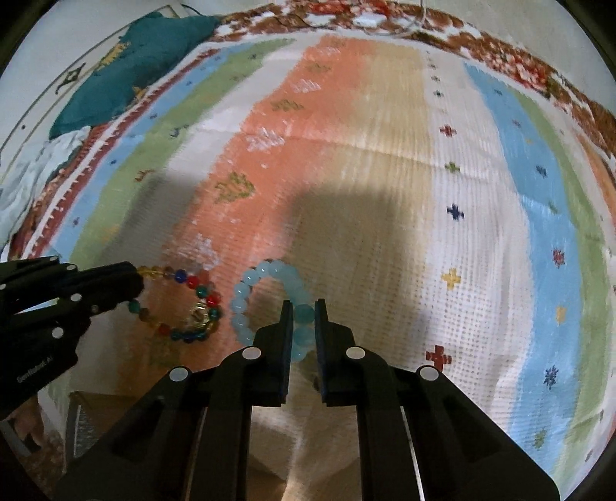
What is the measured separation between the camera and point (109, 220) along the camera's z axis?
210mm

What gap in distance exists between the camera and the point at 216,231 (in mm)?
185

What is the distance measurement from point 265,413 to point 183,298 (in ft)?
0.342

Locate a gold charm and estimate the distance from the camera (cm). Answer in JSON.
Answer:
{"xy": [198, 314], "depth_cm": 15.7}

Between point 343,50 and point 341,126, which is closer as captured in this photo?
point 341,126

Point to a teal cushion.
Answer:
(127,77)

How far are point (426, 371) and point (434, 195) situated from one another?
0.157 m

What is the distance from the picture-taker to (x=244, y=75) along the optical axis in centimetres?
31.3

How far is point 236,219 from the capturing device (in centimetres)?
18.7

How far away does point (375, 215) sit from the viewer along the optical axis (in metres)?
0.176

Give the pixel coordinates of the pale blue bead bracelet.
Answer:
(269,269)

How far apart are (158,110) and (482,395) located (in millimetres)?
573

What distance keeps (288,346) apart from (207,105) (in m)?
0.352

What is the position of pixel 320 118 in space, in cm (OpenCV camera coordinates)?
(1.5, -14.8, 23.3)

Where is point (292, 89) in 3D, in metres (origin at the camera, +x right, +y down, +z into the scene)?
(-0.020, -0.225, 0.270)

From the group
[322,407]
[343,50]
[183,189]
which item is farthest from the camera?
[343,50]

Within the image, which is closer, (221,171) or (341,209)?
(341,209)

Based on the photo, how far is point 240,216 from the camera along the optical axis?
0.614 ft

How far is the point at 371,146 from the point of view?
207 millimetres

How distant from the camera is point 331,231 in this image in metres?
0.173
